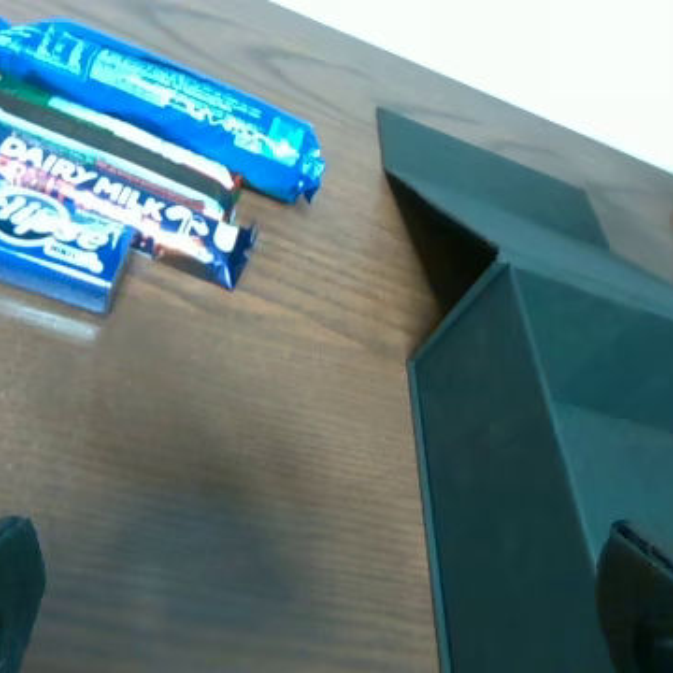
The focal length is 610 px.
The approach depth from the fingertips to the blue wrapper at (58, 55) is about 9.8 inches.
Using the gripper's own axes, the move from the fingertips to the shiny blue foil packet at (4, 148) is 5.3 inches left, 1.2 inches up and 8.0 inches forward.
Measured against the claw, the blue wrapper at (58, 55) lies left.
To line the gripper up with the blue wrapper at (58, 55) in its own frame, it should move 4.9 inches left and 2.6 inches up.
